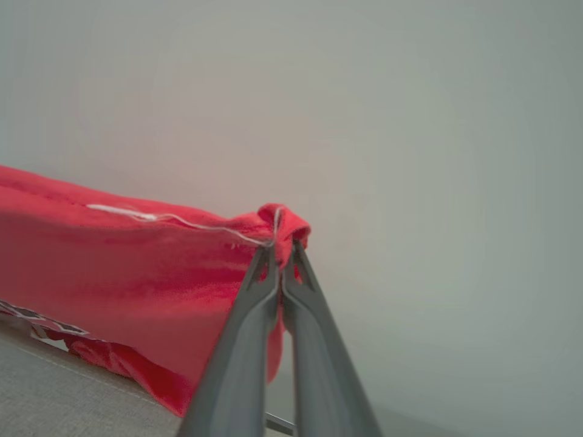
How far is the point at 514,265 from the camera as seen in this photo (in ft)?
0.668

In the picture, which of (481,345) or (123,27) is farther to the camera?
(481,345)

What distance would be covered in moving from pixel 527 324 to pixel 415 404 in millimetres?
130

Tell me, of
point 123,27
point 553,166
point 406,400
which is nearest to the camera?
point 123,27

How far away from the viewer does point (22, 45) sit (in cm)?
23.4

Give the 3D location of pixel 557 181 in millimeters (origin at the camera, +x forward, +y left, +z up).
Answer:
(229, -195, 28)

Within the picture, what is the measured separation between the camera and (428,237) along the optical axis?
0.692 feet

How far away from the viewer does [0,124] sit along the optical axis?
0.283 m

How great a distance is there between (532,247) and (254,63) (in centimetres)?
21.9

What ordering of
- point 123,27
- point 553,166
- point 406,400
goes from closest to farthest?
point 123,27
point 553,166
point 406,400

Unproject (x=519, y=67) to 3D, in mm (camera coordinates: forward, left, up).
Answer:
(245, -182, 120)

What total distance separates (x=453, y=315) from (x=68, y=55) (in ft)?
1.208

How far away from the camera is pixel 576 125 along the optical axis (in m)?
0.241

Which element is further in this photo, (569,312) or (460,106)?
(460,106)

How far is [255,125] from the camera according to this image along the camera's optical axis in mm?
209

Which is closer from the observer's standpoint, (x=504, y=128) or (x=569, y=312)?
(x=569, y=312)

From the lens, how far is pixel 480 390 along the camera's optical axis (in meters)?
0.257

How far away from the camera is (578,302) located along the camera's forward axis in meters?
0.202

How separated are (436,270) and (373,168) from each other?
87mm

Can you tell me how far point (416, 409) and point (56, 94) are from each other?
0.440 m

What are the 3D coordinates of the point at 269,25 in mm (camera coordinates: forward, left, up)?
(239, 18, 157)

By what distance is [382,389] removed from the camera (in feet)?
0.945

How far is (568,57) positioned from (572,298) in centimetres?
19.4
